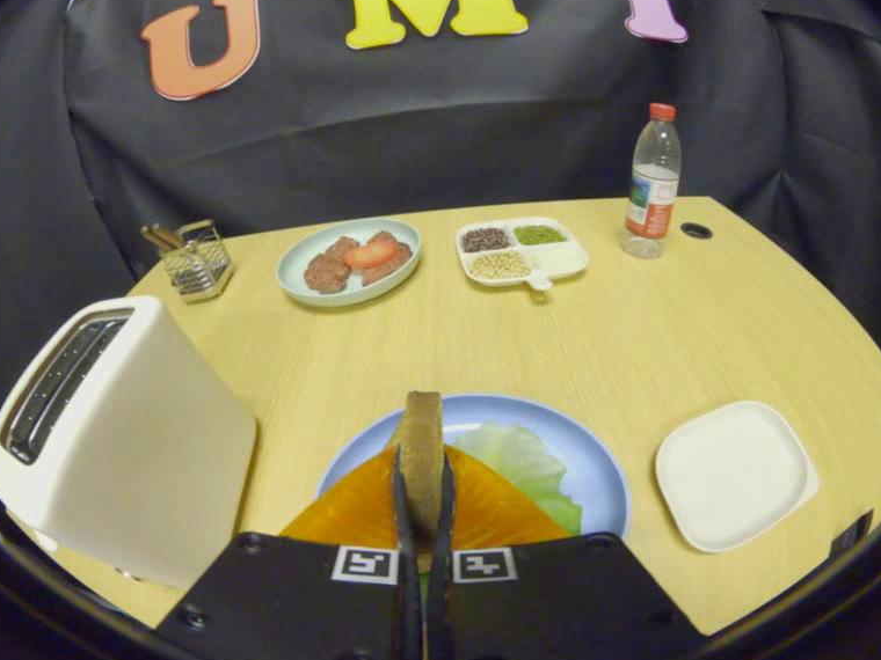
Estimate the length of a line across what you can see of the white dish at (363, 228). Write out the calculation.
Physical span ≈ 20.8 cm
Opposite edges: (278, 282), (420, 243)
Apparent span = √((420 - 278)² + (282 - 243)²) = 147 px
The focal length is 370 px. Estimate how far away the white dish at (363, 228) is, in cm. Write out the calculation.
Depth = focal length · physical span / apparent span = 370 · 20.8 / 147 = 52.4 cm
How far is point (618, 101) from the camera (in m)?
0.63
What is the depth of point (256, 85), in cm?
58.1
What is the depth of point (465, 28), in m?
0.55
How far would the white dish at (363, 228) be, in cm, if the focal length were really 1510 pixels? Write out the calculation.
Depth = focal length · physical span / apparent span = 1510 · 20.8 / 147 = 213.7 cm
